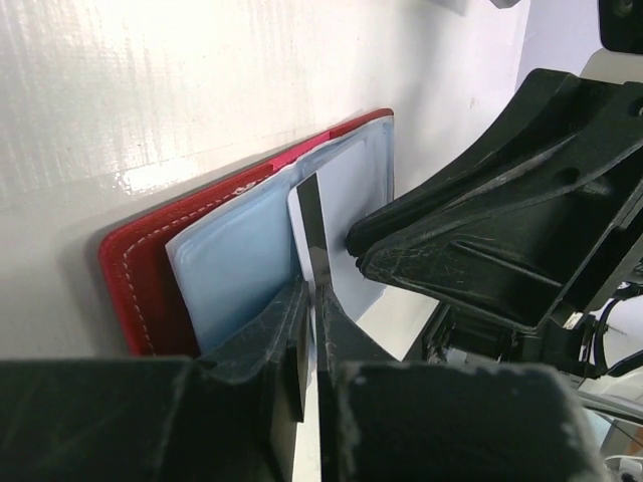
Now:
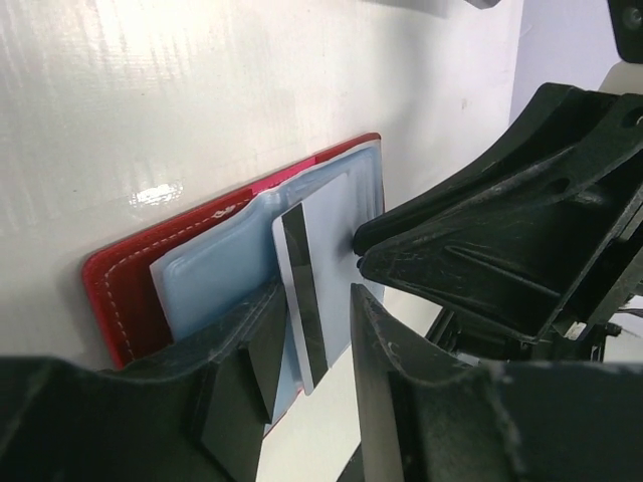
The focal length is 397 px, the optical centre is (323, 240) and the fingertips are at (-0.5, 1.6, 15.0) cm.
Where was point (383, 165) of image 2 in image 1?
[393, 147]
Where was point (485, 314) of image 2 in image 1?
[485, 307]
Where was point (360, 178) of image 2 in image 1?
[375, 154]
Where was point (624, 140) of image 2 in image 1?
[633, 129]
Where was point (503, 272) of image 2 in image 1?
[507, 264]
